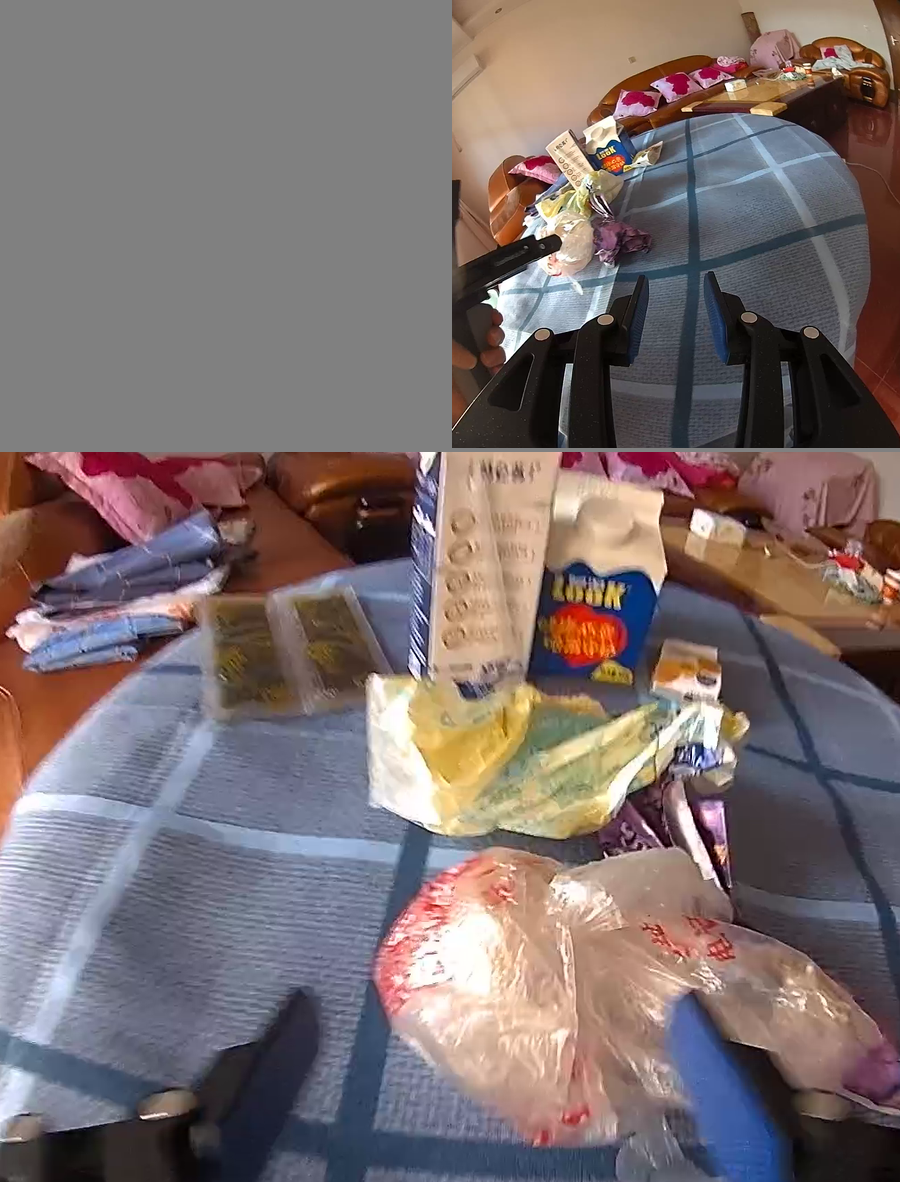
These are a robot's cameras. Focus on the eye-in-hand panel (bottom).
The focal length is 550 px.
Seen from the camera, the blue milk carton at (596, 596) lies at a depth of 26 centimetres.
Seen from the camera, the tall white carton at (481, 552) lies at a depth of 22 centimetres.
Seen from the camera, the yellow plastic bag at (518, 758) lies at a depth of 16 centimetres.
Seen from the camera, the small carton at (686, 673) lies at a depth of 27 centimetres.
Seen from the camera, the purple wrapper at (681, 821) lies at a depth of 17 centimetres.
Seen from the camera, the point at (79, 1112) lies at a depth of 11 centimetres.
